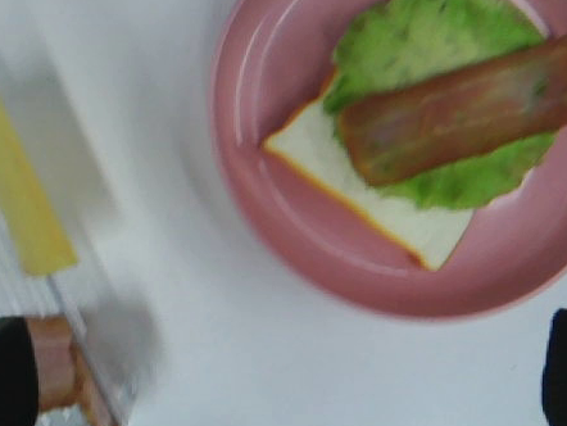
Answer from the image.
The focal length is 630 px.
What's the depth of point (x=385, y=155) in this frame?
30.0 cm
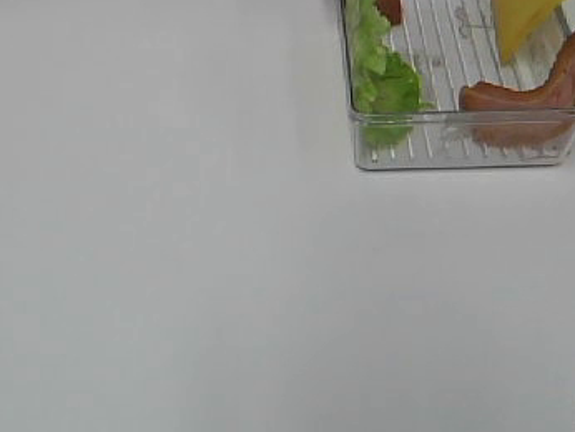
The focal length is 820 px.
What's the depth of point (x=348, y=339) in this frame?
40.4 cm
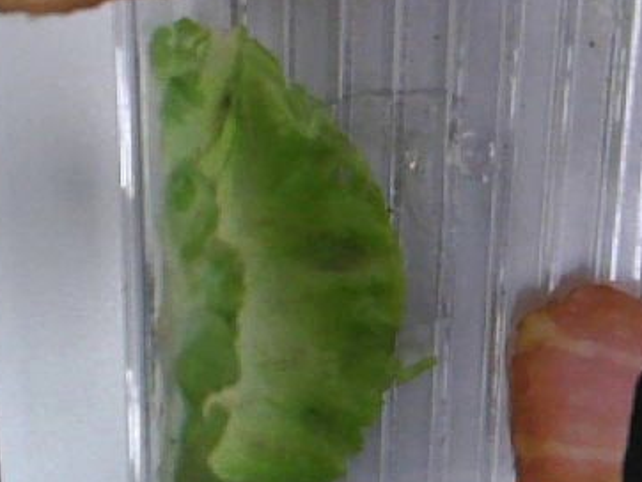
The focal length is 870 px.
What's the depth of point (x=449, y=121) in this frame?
17.7 cm
